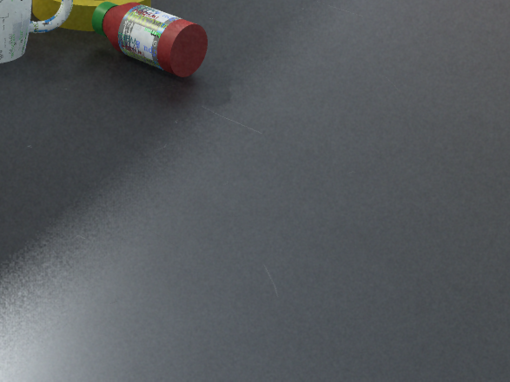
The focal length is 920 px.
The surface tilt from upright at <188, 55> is 0 deg.
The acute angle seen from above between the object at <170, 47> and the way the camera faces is 54 deg.
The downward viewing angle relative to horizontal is 27 deg.
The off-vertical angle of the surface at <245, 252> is 90 deg.
